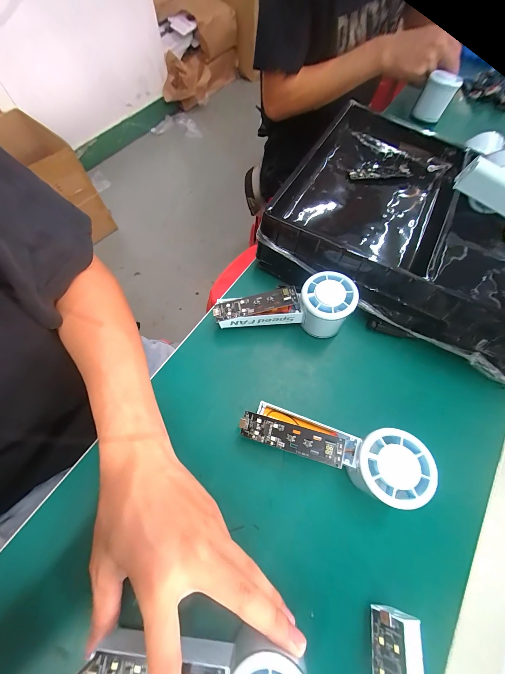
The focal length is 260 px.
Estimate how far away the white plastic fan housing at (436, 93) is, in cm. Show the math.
Edge pixels: (449, 72), (423, 123)
Physical span ≈ 11.0 cm
Apparent span = √((449 - 423)² + (123 - 72)²) = 57 px
Distance = focal length · physical span / apparent span = 260 · 11.0 / 57 = 50.2 cm
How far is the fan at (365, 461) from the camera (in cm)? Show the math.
Edge pixels: (246, 410), (432, 499)
Physical span ≈ 19.0 cm
Apparent span = √((432 - 246)² + (499 - 410)²) = 206 px
Distance = focal length · physical span / apparent span = 260 · 19.0 / 206 = 24.0 cm
